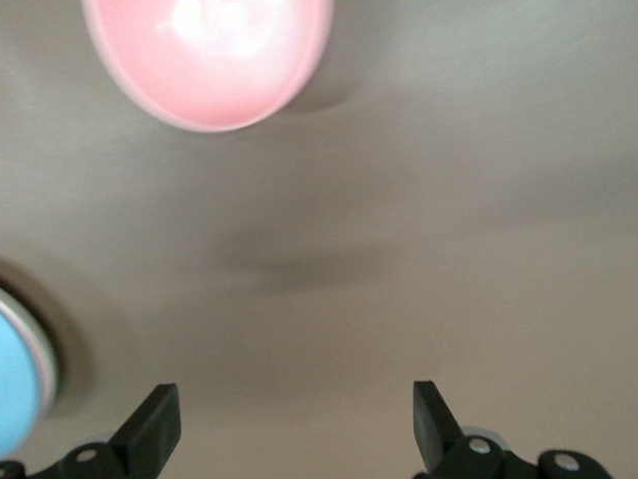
Could you estimate how far pixel <398, 276> is from the camera?
=> Approx. 317 mm.
Where along the depth axis is pixel <199, 354>, counting from the camera?
=> Approx. 380 mm.
Measure the straight-line distance from pixel <260, 198> to pixel <398, 276>.
=> Approx. 126 mm.
180 mm — is pixel <66, 202> closer than that to the camera?
=> No.
Need to know the nearer one: pixel <293, 247> or pixel <484, 39>.
=> Pixel <484, 39>.
Tell me the distance from the viewpoint to pixel <260, 198>.
=> Approx. 313 mm.
How far from the camera would you say pixel <633, 398> is?
=> Approx. 323 mm.
